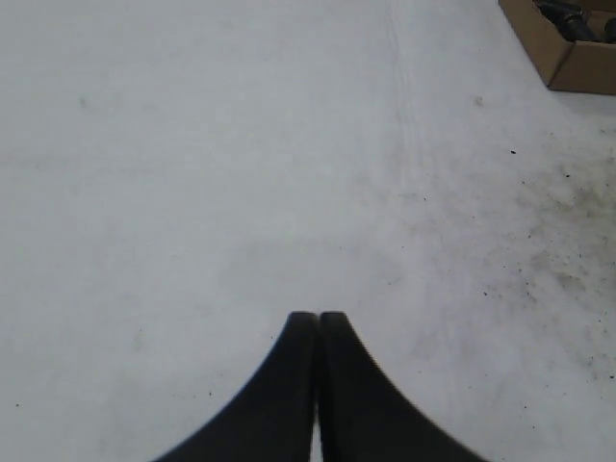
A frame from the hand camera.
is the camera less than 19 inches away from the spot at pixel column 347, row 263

yes

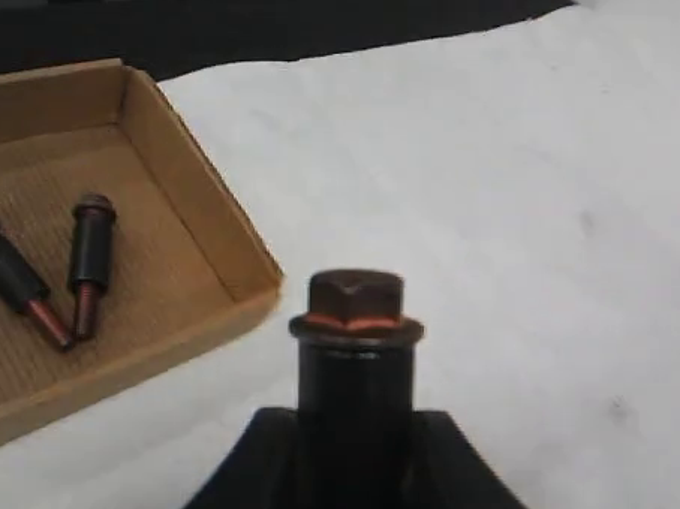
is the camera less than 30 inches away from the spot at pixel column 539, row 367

yes

